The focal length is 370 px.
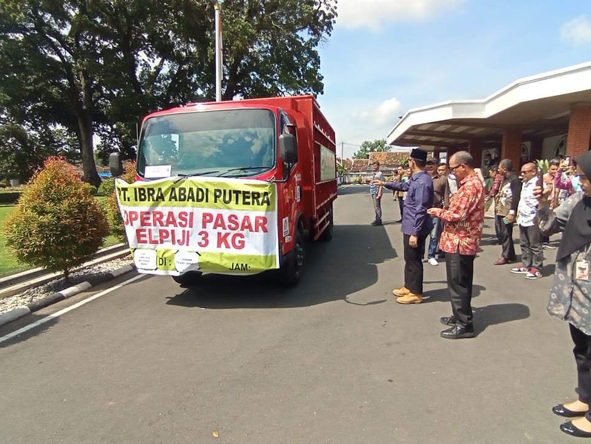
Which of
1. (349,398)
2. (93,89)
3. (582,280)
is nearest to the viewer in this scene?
(582,280)

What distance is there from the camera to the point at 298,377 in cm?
317

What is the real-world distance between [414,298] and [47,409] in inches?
155

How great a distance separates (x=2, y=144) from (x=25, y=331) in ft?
103

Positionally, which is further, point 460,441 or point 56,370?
point 56,370

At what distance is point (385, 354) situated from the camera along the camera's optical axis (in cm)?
349

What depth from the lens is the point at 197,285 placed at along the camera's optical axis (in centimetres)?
586

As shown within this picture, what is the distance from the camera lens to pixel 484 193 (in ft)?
12.5

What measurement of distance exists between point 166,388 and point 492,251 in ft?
23.3

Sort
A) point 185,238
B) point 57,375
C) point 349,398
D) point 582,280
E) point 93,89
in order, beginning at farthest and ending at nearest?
1. point 93,89
2. point 185,238
3. point 57,375
4. point 349,398
5. point 582,280

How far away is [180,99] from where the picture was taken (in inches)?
1030

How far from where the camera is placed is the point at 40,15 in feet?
76.3

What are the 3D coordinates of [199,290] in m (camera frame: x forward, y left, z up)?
(5.62, 1.43, -1.02)

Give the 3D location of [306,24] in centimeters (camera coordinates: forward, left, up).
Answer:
(2304, -72, 1211)

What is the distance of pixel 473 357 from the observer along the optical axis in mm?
3385

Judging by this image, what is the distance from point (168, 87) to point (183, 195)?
24154 mm

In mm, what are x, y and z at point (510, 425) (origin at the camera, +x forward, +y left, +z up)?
(2473, -1448, -1368)

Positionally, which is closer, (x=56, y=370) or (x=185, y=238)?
(x=56, y=370)

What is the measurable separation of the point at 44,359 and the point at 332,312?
9.92ft

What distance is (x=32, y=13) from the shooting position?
74.9ft

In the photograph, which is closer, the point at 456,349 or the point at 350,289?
the point at 456,349

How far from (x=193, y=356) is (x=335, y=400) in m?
1.51

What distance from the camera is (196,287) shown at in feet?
19.1
